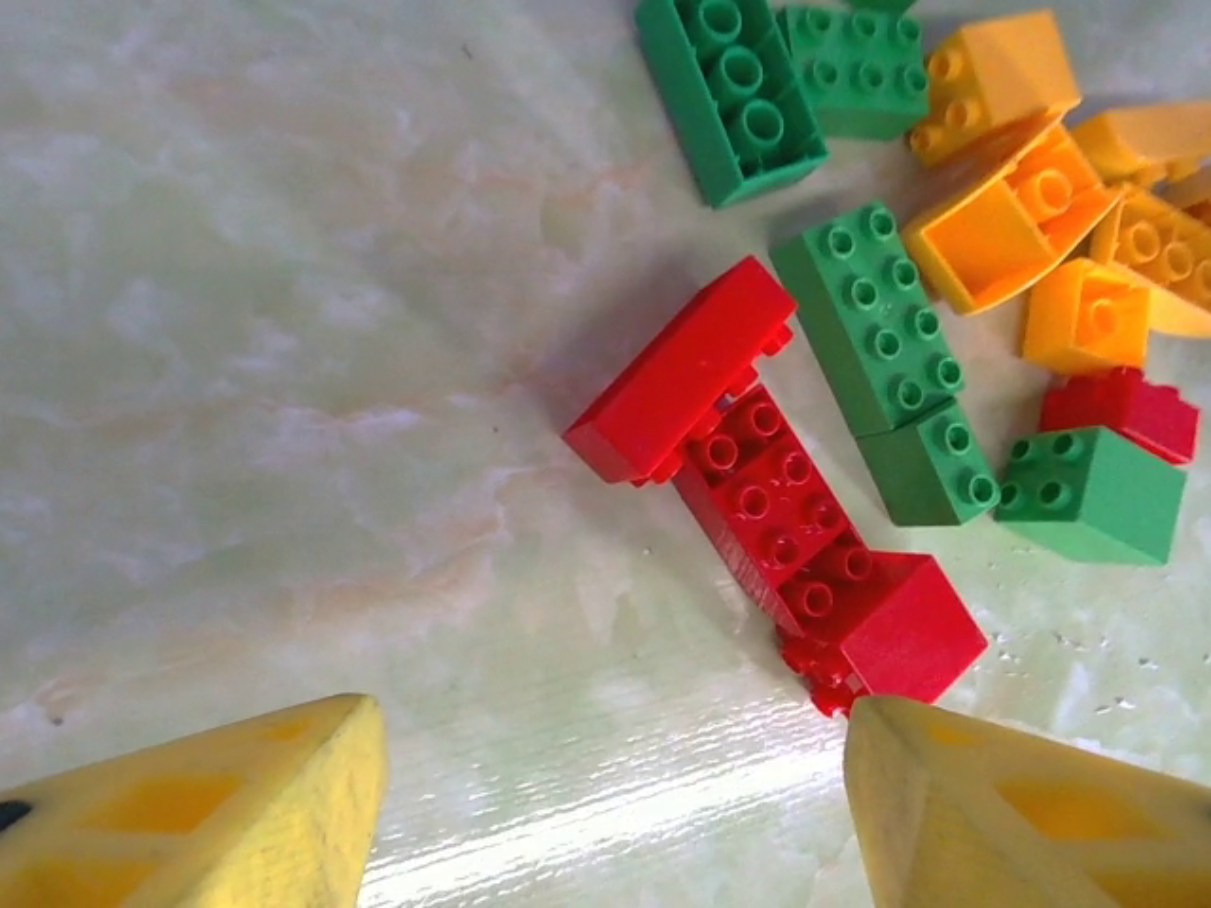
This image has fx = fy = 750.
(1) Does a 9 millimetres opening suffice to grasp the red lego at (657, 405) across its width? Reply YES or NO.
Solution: NO
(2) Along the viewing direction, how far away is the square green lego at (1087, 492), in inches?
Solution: 8.6 inches
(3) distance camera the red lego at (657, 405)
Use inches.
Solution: 7.2 inches
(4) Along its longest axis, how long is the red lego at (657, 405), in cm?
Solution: 6.8 centimetres
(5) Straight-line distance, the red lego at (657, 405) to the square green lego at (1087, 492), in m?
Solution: 0.138 metres
